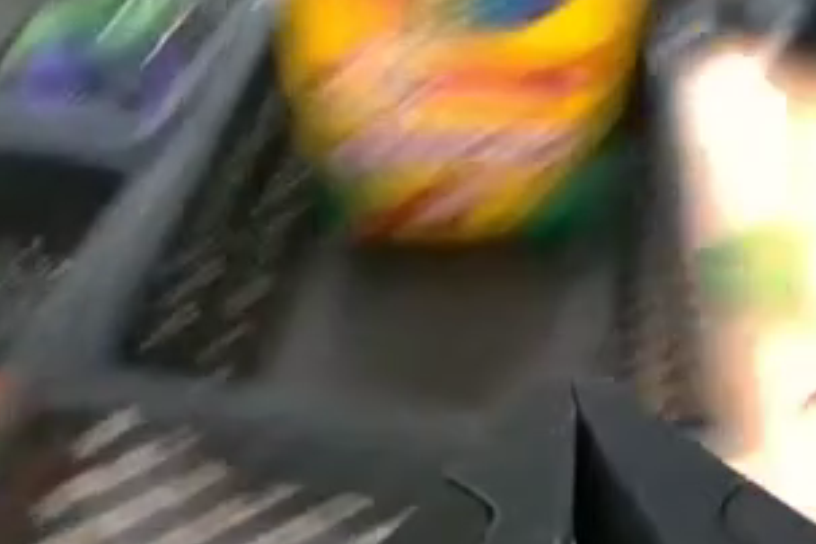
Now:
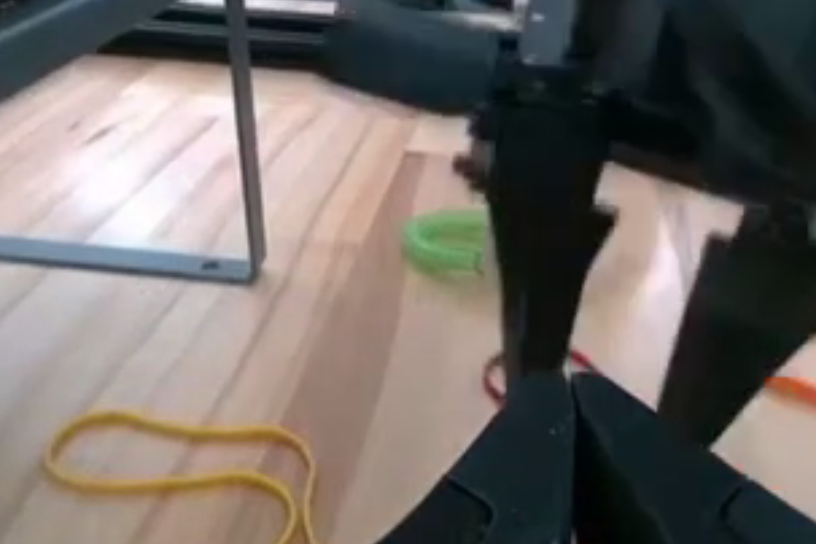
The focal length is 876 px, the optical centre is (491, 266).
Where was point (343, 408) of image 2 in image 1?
hidden
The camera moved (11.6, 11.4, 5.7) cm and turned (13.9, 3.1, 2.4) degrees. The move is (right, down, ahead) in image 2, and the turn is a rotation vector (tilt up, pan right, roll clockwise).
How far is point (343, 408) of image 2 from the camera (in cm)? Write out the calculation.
Match in image 1: hidden, so can't triangulate
Depth by eye ≈ 28.8 cm
